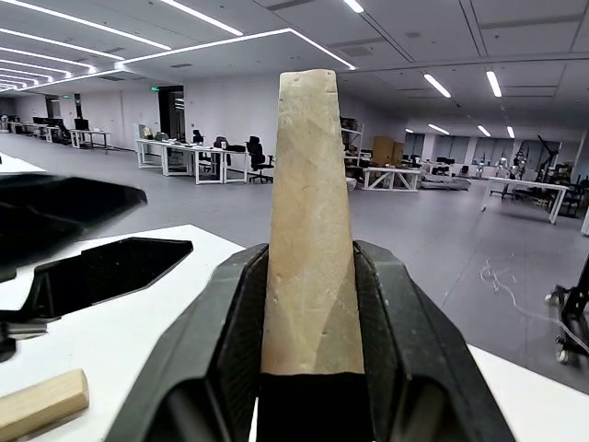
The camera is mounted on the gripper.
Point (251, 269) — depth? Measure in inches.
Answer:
3in
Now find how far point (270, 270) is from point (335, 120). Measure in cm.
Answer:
6cm
